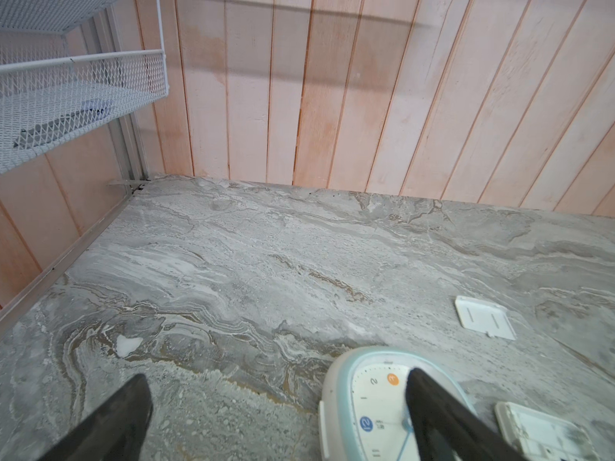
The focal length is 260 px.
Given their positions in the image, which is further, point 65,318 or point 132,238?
point 132,238

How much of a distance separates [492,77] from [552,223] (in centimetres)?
24.2

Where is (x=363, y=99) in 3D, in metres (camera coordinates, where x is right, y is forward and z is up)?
(0.084, 0.428, 0.193)

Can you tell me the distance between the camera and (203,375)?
19.1 centimetres

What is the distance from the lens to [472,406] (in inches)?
8.38

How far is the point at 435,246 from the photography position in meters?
0.38

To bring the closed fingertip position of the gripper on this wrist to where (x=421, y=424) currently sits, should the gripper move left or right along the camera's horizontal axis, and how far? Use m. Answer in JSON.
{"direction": "right", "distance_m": 0.049}

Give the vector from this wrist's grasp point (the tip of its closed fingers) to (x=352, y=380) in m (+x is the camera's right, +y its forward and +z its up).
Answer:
(0.042, 0.088, -0.043)

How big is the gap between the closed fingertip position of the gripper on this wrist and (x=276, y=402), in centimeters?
11.6

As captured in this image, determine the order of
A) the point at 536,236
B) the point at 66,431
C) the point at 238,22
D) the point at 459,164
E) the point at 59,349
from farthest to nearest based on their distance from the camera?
the point at 459,164 → the point at 536,236 → the point at 238,22 → the point at 59,349 → the point at 66,431

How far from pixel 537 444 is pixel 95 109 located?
17.26 inches

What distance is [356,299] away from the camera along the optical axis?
0.912 feet

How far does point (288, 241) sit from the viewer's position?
1.101ft

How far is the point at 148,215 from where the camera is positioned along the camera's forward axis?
33.7 centimetres

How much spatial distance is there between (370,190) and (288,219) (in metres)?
0.20

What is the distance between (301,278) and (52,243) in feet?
1.06

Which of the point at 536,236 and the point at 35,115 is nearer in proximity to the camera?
the point at 35,115

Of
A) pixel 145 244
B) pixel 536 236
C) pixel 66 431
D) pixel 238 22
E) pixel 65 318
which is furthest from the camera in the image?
pixel 536 236

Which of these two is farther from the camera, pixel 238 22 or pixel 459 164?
pixel 459 164

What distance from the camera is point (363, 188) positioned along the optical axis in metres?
0.50

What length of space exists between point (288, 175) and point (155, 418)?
15.42 inches

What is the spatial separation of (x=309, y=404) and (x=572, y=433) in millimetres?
193

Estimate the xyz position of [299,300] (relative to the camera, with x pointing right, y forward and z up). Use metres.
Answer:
(-0.010, 0.264, -0.068)

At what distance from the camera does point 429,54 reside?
405 millimetres

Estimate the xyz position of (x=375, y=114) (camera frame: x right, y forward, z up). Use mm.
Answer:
(107, 440, 175)

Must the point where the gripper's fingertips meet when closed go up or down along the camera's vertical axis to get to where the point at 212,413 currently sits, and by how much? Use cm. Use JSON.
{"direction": "down", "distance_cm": 6.8}

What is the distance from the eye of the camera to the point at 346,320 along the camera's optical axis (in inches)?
10.02
